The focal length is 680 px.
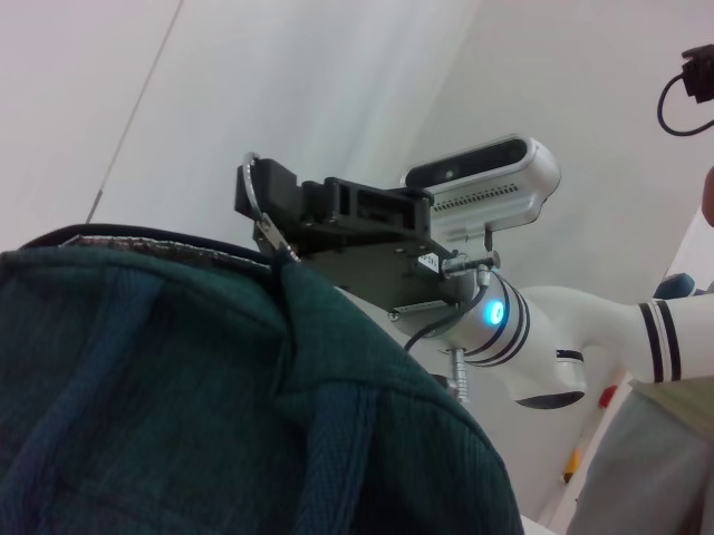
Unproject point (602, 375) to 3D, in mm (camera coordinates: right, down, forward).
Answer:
(582, 241, 1577)

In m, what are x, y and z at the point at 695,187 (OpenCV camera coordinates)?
(0.773, -0.186, 1.536)

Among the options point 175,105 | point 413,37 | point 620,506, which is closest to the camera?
point 175,105

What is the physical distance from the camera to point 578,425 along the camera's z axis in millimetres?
1573

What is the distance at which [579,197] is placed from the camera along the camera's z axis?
1566 millimetres

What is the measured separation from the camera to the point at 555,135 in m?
1.567

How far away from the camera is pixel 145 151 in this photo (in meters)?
0.655

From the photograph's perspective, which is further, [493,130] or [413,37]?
[493,130]

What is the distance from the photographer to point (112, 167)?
62.2 cm

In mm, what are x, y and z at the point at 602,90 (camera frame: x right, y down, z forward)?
(571, -408, 1549)

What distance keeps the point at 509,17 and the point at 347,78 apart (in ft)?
2.299

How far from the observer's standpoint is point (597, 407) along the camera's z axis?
62.21 inches

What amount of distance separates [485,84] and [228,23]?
1.015 m

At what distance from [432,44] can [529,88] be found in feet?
1.033

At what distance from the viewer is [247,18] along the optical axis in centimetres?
71.0

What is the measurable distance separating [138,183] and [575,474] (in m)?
1.276

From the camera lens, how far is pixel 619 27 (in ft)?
5.044

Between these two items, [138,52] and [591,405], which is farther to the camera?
[591,405]

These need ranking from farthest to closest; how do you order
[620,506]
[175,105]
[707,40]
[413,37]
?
[707,40] > [413,37] > [620,506] > [175,105]

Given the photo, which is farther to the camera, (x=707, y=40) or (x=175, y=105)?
(x=707, y=40)

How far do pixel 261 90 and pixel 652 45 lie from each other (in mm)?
1100

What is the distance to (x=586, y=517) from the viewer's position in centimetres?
96.0

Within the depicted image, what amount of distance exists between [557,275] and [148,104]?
1.170 metres
